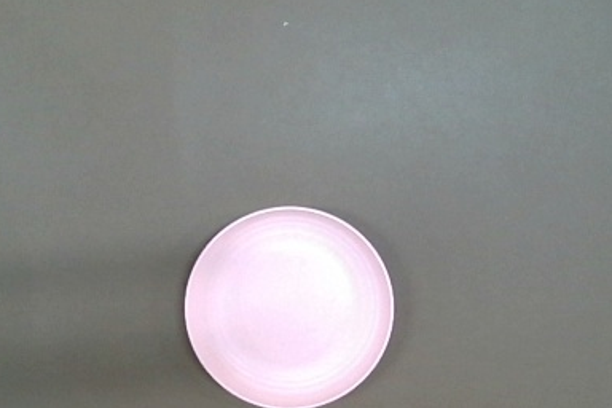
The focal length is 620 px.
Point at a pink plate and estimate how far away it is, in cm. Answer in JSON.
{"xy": [289, 308], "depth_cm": 59.7}
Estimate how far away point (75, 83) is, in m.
0.577
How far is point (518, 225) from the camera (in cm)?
59.3
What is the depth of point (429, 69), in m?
0.572
